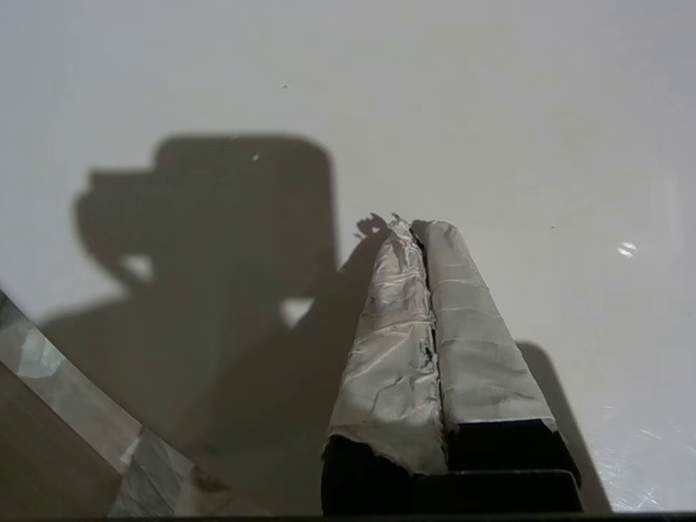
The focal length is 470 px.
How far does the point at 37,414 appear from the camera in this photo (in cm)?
68.5

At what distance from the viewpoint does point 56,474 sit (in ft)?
2.097

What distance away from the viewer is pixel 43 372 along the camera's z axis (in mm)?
698

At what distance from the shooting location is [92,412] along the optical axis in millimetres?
733

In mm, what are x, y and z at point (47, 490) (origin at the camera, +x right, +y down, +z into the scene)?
(-379, 290, 606)

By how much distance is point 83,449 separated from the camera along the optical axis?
0.722 metres

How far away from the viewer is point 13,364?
0.688 meters

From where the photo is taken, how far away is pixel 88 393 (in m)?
0.729

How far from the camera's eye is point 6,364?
0.687m

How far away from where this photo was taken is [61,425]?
2.339 feet
